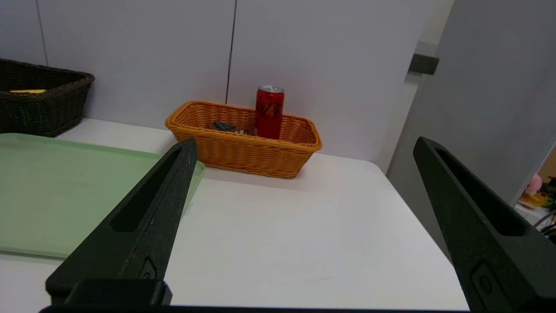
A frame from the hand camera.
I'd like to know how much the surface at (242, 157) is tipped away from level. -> 70°
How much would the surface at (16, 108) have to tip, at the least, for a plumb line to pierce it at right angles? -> 69°
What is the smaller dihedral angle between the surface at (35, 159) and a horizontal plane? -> 0°
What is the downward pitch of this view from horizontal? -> 24°
